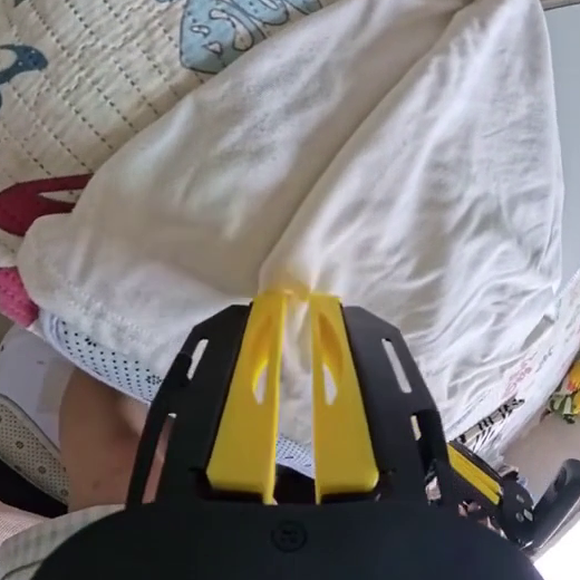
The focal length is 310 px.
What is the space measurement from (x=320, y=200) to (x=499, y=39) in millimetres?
181

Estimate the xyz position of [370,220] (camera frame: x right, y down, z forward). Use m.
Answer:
(0.046, -0.040, 0.172)

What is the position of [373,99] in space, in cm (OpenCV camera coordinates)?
(4.2, -9.7, 13.9)

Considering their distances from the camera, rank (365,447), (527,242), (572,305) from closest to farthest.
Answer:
1. (365,447)
2. (527,242)
3. (572,305)

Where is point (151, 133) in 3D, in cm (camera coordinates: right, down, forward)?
(-5.7, -6.3, 11.1)

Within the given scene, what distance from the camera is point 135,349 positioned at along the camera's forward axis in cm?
14.3

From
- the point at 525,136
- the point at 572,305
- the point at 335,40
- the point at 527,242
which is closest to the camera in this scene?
the point at 335,40

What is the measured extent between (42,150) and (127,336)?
3.60 inches

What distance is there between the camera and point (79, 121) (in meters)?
0.100

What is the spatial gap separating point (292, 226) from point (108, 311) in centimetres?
9.5

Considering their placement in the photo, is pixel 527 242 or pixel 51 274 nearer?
pixel 51 274

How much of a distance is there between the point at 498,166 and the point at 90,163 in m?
0.257

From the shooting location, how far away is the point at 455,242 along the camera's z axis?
200mm

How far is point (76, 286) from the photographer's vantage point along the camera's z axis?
4.47 inches

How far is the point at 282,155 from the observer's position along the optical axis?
0.137 m

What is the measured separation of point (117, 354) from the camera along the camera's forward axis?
142 mm

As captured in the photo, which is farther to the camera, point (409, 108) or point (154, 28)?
point (409, 108)

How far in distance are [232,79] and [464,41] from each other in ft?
0.469

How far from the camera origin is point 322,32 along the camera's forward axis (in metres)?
0.116

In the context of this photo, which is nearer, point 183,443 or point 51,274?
point 183,443

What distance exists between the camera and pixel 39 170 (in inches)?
3.89

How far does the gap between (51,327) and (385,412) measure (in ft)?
0.485

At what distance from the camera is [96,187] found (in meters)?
0.108
